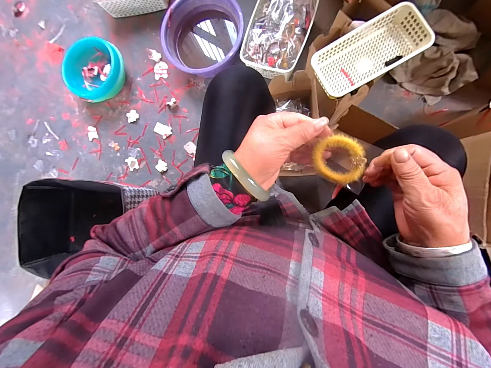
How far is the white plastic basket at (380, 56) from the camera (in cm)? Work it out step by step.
Endpoints: (317, 80), (424, 18)
True size ≈ 31.9 cm
Size in the image = √((424 − 317)² + (80 − 18)²) = 124 px
Focal length ≈ 210 px
Distance from the camera = focal length × true size ÷ size in the image = 210 × 31.9 ÷ 124 = 54.0 cm
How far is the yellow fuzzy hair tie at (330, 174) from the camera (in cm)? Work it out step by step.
Endpoints: (312, 160), (367, 160)
True size ≈ 6.4 cm
Size in the image = 367 − 312 = 55 px
Distance from the camera = focal length × true size ÷ size in the image = 210 × 6.4 ÷ 55 = 24.4 cm
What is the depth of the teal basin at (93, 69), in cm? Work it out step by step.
Endpoints: (93, 36), (93, 102)
True size ≈ 26.2 cm
Size in the image = 102 − 36 = 66 px
Distance from the camera = focal length × true size ÷ size in the image = 210 × 26.2 ÷ 66 = 83.4 cm
